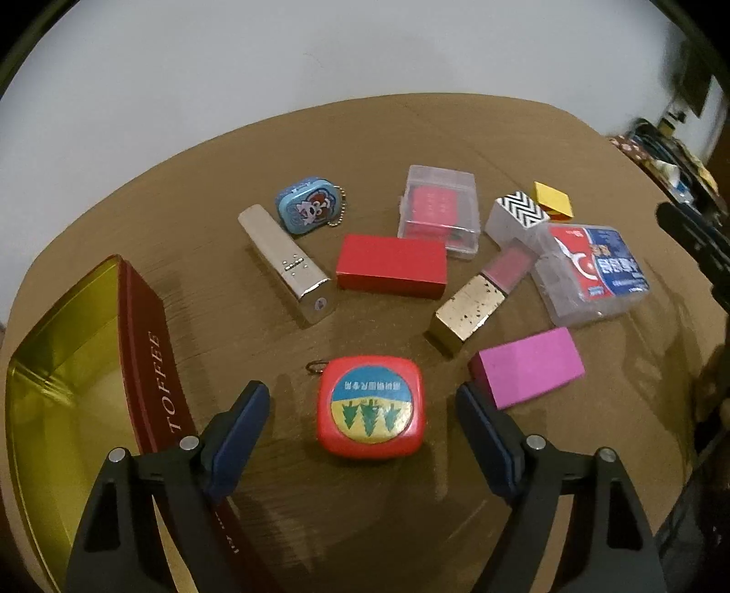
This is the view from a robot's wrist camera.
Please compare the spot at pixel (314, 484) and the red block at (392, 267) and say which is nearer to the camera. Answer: spot at pixel (314, 484)
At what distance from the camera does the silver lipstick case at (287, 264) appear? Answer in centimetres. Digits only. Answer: 14.5
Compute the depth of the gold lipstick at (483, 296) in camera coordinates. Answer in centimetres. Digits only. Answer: 13.9
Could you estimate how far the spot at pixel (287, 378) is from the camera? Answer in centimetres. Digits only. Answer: 14.1
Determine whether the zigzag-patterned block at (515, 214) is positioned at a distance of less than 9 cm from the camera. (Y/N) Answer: N.
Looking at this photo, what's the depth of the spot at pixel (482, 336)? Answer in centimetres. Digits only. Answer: 14.9
